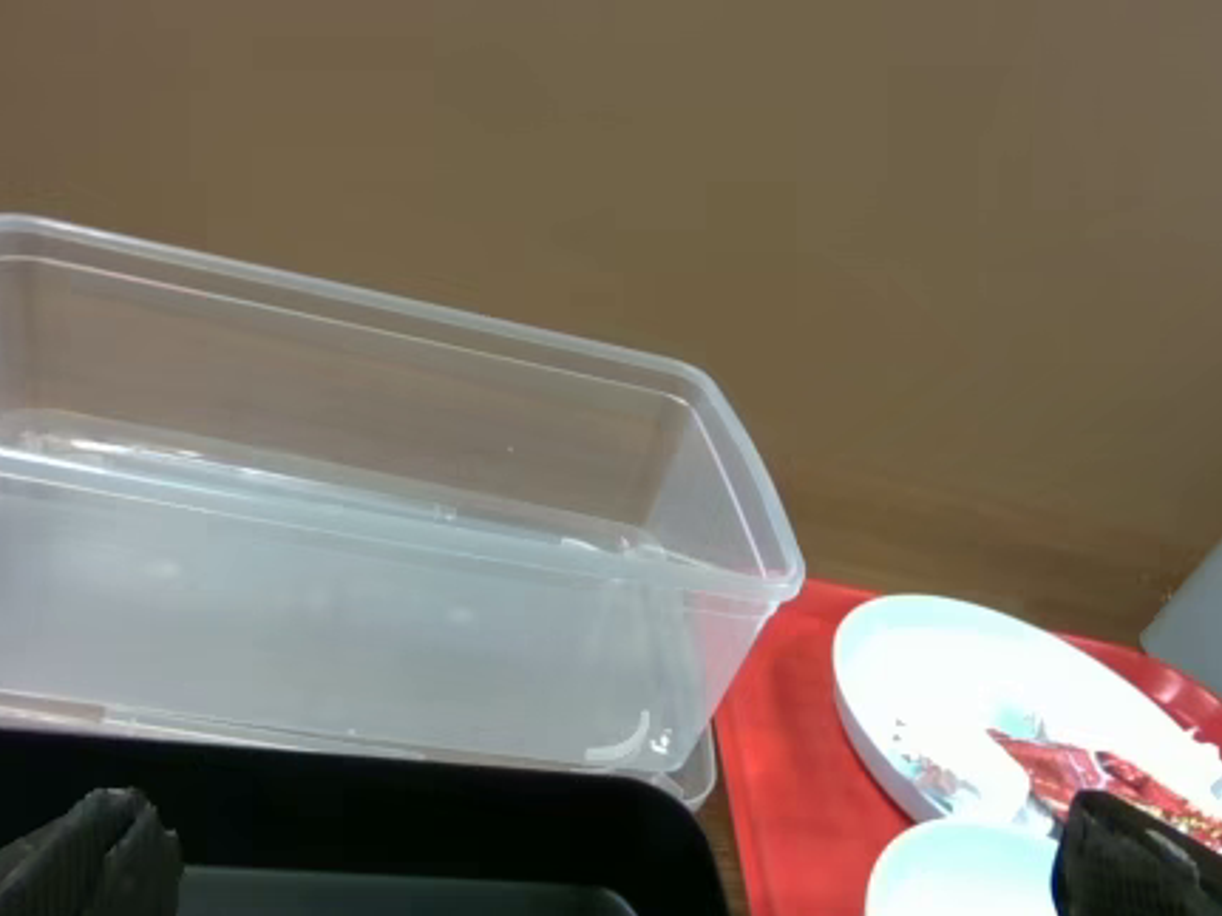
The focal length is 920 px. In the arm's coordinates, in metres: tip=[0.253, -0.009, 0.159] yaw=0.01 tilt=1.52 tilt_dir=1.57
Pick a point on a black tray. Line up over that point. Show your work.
Black tray: pixel (409, 889)
Going straight down, the gripper lands: below the image
Error right in the image ≈ -0.016 m
Error up in the image ≈ 0.118 m
Image right, in the arm's axes = (cos(yaw), sin(yaw)) = (cos(0.01), sin(0.01)) = (1.000, 0.010)
Image up, in the arm's axes = (-sin(yaw), cos(yaw)) = (-0.010, 1.000)
Move = error right × image right + error up × image up = -0.016 × (1.000, 0.010) + 0.118 × (-0.010, 1.000) = (-0.017, 0.118) m
New position = tip + move = (0.253, -0.009) + (-0.017, 0.118) = (0.236, 0.109) m
Distance to move = √((-0.017)² + 0.118²) = 0.119 m
Lined up before the move (within 0.02 m)? 0.119 ≥ 0.02, so no
